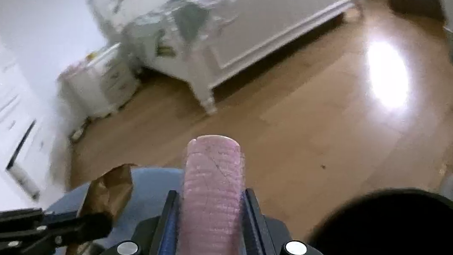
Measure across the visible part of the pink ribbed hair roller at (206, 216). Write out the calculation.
Physical size ≈ 2.7 cm
Endpoints: (180, 215), (240, 218)
Size in pixels = √((240 − 180)² + (218 − 215)²) = 60 px
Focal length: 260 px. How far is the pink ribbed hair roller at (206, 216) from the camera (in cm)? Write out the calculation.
Distance = focal length × physical size / size in pixels = 260 × 2.7 / 60 = 11.7 cm
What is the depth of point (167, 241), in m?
0.098
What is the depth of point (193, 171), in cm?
12.6
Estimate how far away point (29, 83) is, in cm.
199.0
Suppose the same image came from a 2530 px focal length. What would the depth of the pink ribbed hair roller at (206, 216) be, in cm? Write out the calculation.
Distance = focal length × physical size / size in pixels = 2530 × 2.7 / 60 = 113.8 cm
